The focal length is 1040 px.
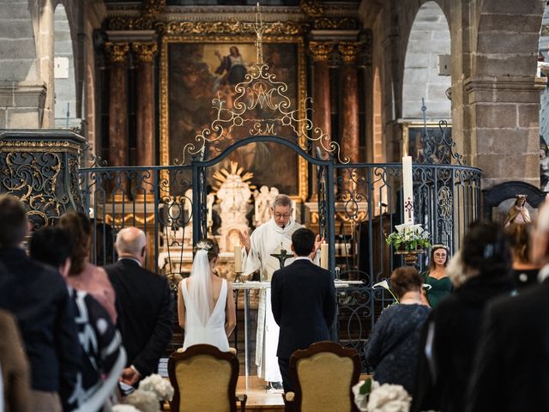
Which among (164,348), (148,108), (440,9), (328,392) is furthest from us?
(148,108)

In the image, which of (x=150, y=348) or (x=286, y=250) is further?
(x=286, y=250)

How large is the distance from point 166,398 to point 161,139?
49.7ft

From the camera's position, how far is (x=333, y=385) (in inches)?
277

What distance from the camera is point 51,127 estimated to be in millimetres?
13758

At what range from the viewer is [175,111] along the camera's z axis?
68.0 feet

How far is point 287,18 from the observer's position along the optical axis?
21.0m

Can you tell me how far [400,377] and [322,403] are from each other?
1.62 meters

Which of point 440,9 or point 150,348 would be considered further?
point 440,9

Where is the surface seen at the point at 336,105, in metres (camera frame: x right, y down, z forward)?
(1.25, -2.03, 21.02)

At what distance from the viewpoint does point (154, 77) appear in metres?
20.8

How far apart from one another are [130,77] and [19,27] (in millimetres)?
7445

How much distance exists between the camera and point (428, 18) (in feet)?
56.2

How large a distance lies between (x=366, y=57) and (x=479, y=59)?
27.1 feet

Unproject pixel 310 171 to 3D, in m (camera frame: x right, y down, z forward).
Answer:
(0.72, -0.68, 20.55)

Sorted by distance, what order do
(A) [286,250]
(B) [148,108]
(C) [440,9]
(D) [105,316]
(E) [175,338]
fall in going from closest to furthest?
(D) [105,316]
(A) [286,250]
(E) [175,338]
(C) [440,9]
(B) [148,108]

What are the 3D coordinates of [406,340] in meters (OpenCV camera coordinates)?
(0.70, 0.72, 5.55)

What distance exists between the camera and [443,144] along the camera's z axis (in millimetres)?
12000

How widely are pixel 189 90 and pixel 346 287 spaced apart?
11.0m

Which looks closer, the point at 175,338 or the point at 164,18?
the point at 175,338

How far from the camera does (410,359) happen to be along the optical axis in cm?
555

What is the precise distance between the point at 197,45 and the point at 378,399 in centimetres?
1635

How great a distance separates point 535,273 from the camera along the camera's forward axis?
4.90m
